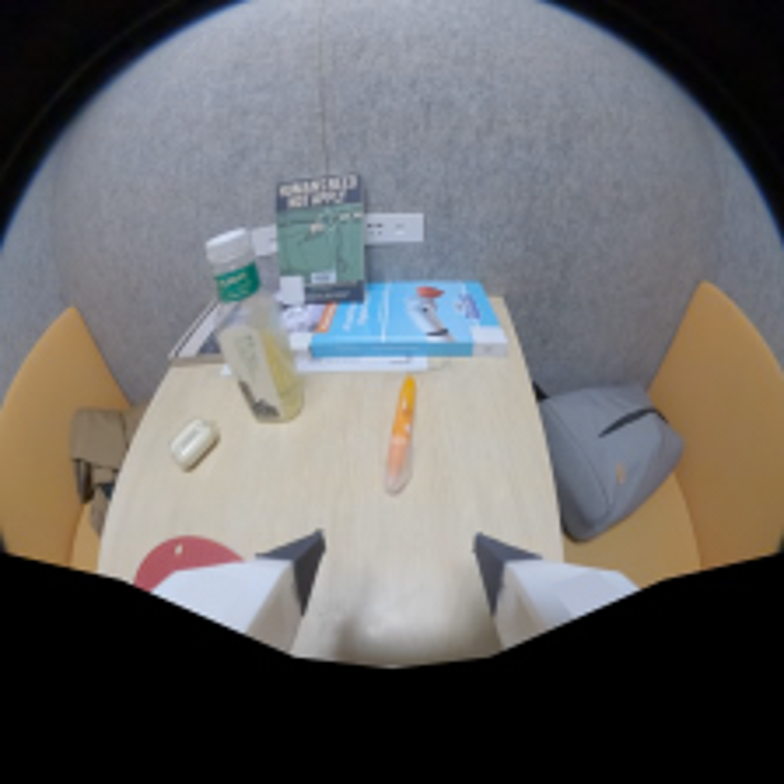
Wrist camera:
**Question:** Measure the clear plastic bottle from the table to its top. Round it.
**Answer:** It's 20cm tall.

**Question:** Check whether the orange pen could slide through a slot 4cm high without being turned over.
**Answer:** Yes

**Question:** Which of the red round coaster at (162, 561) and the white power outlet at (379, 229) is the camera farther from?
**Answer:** The white power outlet is the more distant one.

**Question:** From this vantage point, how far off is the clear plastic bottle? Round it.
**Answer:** About 25cm from the camera.

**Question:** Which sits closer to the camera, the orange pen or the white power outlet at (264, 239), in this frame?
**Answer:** The orange pen, I think.

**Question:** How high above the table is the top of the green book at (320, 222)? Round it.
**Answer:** Its top is 21cm up.

